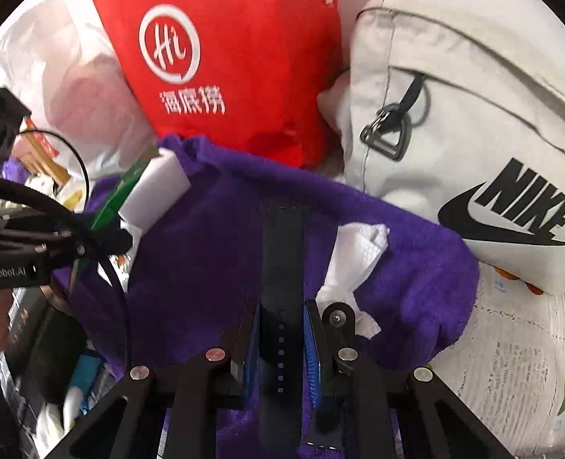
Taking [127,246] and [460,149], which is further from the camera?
[127,246]

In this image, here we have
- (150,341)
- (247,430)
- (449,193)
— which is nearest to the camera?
(247,430)

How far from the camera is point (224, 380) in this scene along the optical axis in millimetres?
68

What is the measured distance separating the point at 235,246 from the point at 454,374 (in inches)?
8.01

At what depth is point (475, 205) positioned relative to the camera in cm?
13.1

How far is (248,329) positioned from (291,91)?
0.162m

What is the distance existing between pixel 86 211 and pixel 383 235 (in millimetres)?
307

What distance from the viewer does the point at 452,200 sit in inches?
5.51

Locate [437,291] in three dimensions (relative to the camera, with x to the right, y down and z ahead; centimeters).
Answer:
(9.8, 3.8, 13.1)

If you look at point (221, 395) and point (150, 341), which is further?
point (150, 341)

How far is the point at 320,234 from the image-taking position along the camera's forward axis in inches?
7.78

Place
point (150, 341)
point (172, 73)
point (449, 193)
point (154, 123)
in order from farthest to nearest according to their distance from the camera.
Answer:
1. point (154, 123)
2. point (172, 73)
3. point (150, 341)
4. point (449, 193)

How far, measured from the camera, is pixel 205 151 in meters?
0.245

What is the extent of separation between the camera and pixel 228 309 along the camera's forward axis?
0.574ft

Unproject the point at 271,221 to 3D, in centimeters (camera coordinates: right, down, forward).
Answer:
(-0.6, -0.4, 13.3)

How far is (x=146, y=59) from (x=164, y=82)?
0.035 metres

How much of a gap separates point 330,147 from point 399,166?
0.100 metres

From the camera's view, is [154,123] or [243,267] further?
[154,123]

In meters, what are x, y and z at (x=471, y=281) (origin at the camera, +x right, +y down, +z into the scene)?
(0.131, 0.034, 0.132)

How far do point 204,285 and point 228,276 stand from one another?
21mm

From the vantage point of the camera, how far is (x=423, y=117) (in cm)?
13.1

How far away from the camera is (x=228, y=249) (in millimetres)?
206

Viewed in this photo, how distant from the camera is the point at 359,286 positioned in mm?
165
